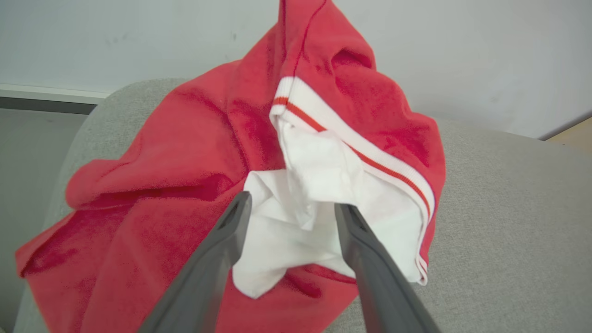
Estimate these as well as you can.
The range from the camera to the spot at [56, 128] is 0.472 m.
The camera sees the spot at [474, 63] at a depth of 0.415 m.
The spot at [419, 98] is at a depth of 0.493 m.
Measured in 3D, the distance from the spot at [419, 98] to the spot at [181, 55] is 0.486 m.
The Euclidean distance from the spot at [474, 63] to the spot at [56, 128] measures 0.875 m.
From where the picture was taken, the spot at [131, 34] is about 0.348 m away.
Judging by eye, the spot at [113, 33] is 0.344 m from the camera.
The camera is separated from the spot at [508, 22] by 0.344 m.
